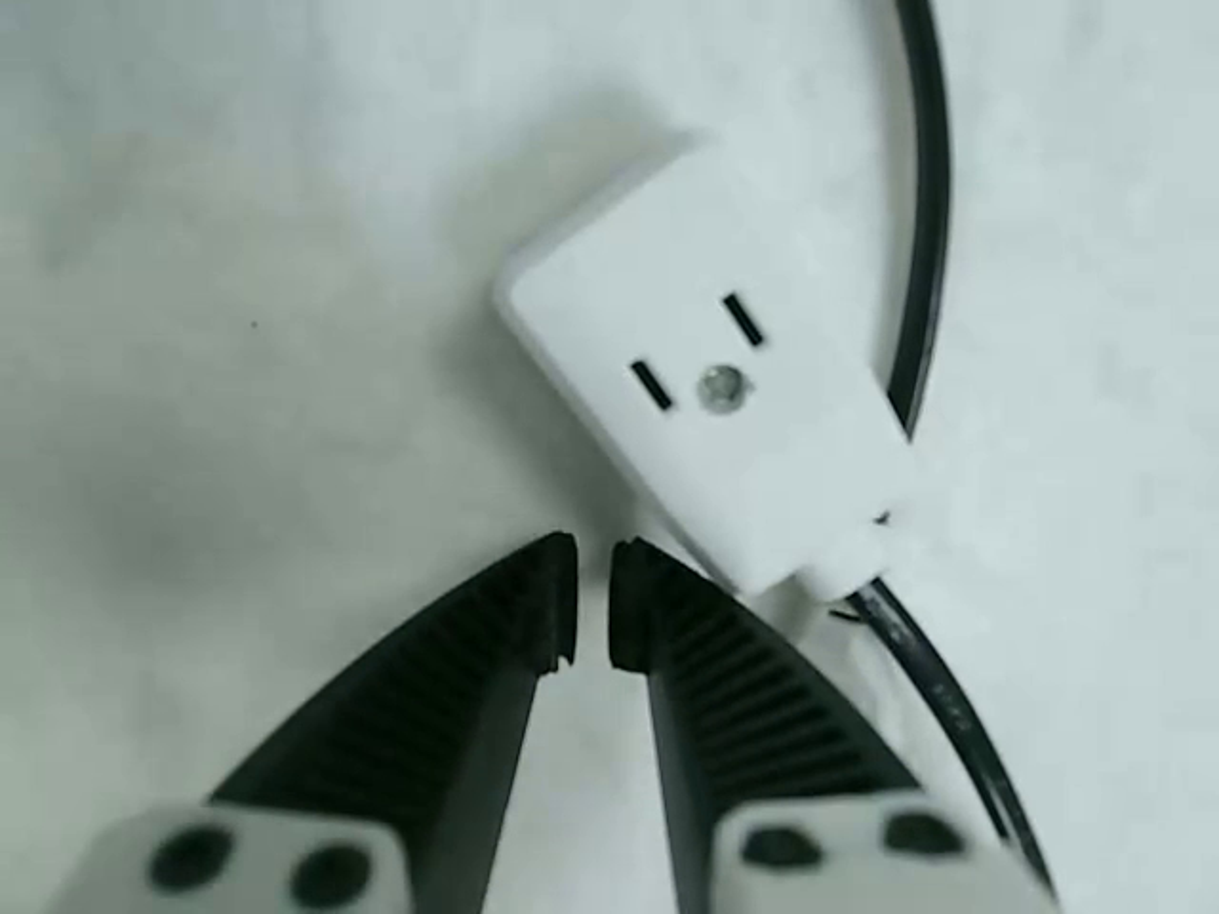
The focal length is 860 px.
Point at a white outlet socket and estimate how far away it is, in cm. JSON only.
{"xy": [715, 400], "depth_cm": 11.3}
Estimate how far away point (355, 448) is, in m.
0.131
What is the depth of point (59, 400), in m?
0.129
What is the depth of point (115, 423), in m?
0.129
